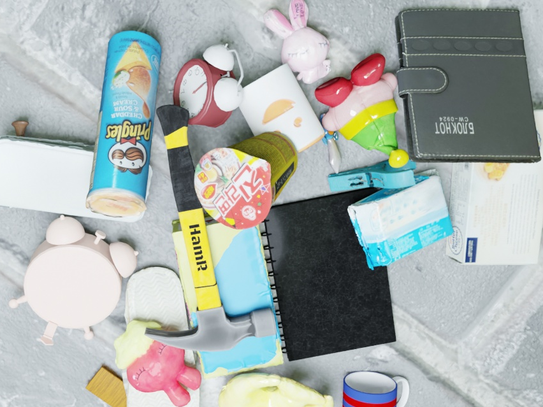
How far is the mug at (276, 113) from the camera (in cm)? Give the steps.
Edge pixels: (260, 77), (301, 152)
Actual size ≈ 11.1 cm
Size in pixels = sqrt((301 - 260)^2 + (152 - 77)^2) = 85 px
Focal length ≈ 580 px
Distance = focal length * actual size / size in pixels = 580 * 11.1 / 85 = 75.7 cm
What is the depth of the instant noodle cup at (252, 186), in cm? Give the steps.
Edge pixels: (194, 171), (295, 171)
Actual size ≈ 12.1 cm
Size in pixels = 295 - 194 = 101 px
Distance = focal length * actual size / size in pixels = 580 * 12.1 / 101 = 69.5 cm
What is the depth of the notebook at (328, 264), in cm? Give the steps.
Edge pixels: (315, 197), (344, 351)
Actual size ≈ 22.5 cm
Size in pixels = sqrt((344 - 315)^2 + (351 - 197)^2) = 157 px
Distance = focal length * actual size / size in pixels = 580 * 22.5 / 157 = 83.1 cm
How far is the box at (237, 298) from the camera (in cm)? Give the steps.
Edge pixels: (212, 220), (241, 372)
Actual size ≈ 21.6 cm
Size in pixels = sqrt((241 - 212)^2 + (372 - 220)^2) = 155 px
Distance = focal length * actual size / size in pixels = 580 * 21.6 / 155 = 80.8 cm
